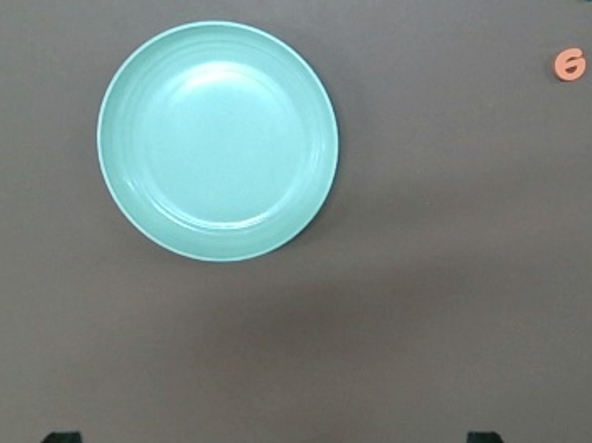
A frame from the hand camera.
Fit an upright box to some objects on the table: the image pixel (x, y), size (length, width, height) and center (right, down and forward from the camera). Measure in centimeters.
mint green plate: [216, 141]; [19.3, 19.2, 1.9]; [-6.4, -6.5, 54.5] cm

